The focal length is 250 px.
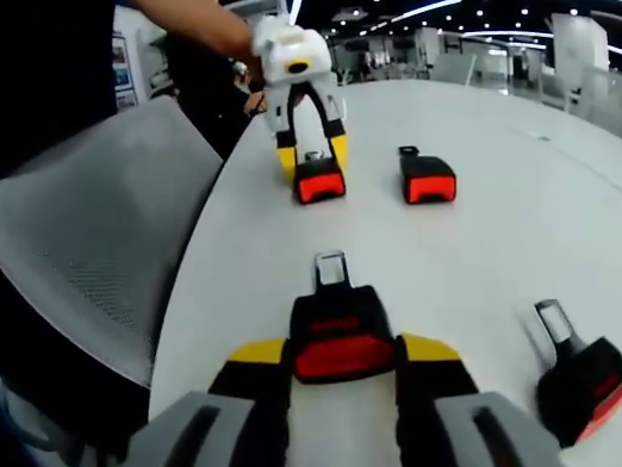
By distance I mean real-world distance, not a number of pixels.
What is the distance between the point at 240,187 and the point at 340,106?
17.5 centimetres

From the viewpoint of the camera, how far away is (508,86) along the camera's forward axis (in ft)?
11.257

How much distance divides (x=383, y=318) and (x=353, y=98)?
97.6 centimetres

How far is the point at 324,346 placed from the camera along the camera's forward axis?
10.5 cm

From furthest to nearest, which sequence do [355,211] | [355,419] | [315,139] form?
[315,139] > [355,211] > [355,419]

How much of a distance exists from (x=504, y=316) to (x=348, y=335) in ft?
0.314

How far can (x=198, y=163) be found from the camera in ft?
1.301

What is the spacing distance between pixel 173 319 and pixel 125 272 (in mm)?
67

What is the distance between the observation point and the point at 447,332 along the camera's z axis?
0.116 m

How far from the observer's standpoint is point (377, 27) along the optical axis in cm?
437.4

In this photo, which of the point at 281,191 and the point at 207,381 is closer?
the point at 207,381

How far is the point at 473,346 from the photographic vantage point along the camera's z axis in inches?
4.09

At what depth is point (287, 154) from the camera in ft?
0.934

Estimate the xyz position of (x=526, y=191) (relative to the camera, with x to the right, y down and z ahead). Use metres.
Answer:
(0.231, -0.046, 0.196)

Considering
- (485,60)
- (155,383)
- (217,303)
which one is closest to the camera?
(155,383)

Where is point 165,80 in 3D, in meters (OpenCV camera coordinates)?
(-1.432, -1.425, 1.769)

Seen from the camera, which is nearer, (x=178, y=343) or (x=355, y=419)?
(x=355, y=419)

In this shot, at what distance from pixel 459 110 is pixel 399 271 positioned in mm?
599

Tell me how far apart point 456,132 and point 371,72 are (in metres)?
5.944

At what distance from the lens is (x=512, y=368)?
3.31 inches

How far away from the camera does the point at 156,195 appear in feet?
0.893

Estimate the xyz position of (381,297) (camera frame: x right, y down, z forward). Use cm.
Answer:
(4.3, 4.0, 14.9)

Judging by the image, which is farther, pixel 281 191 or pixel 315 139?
pixel 315 139
